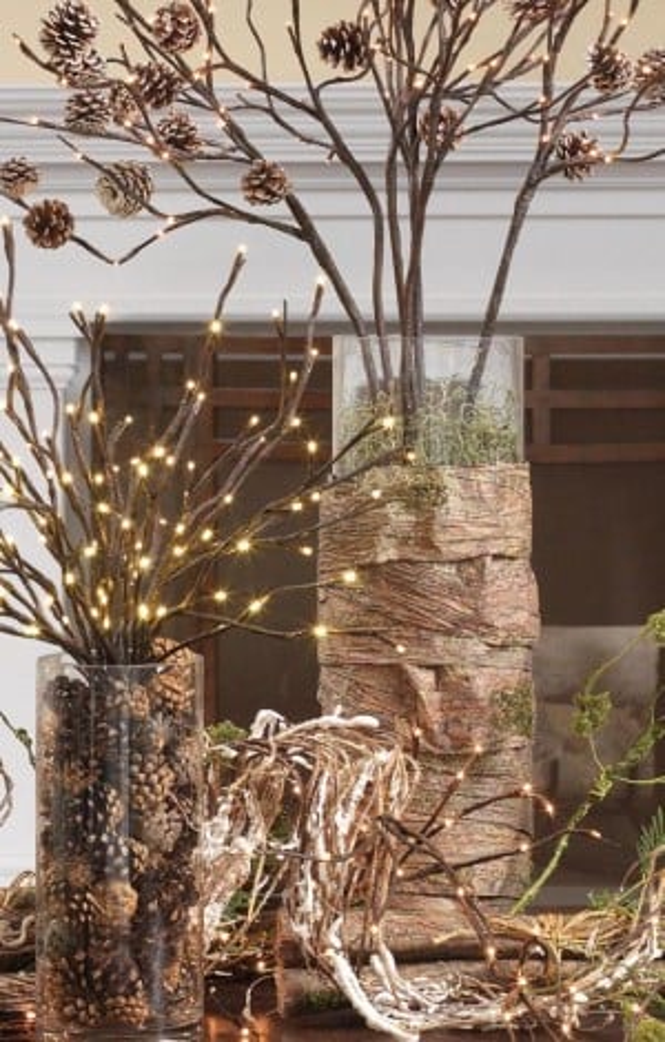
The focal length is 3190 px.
Q: Camera distance of the pinecone at pixel (x=149, y=783)?
(1) 2.27 metres
(2) 3.17 metres
(3) 4.44 metres
A: (1) 2.27 metres
Q: Camera distance of the surface at (x=58, y=836)?
(1) 4.07 metres
(2) 2.27 metres
A: (2) 2.27 metres
Q: Camera distance of the glass cylinder vase at pixel (x=118, y=848)?
(1) 2.25 metres
(2) 4.94 metres
A: (1) 2.25 metres
Q: Camera distance of the surface at (x=517, y=613)?
(1) 4.56 metres
(2) 2.63 metres
A: (2) 2.63 metres
Q: Camera distance of the surface at (x=437, y=686)?
(1) 1.57 metres
(2) 2.59 metres
A: (2) 2.59 metres
Q: Camera distance of the surface at (x=435, y=562)?
(1) 2.60 metres
(2) 5.04 metres
A: (1) 2.60 metres
